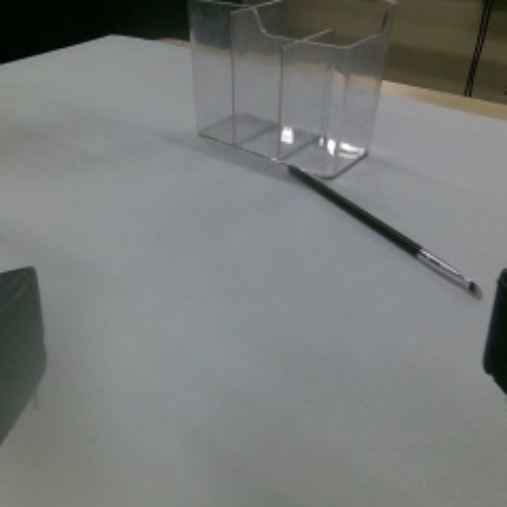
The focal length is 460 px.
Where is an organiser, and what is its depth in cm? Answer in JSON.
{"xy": [288, 55], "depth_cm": 27.7}
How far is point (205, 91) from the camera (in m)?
0.342
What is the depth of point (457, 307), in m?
0.210
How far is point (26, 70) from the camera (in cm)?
54.0
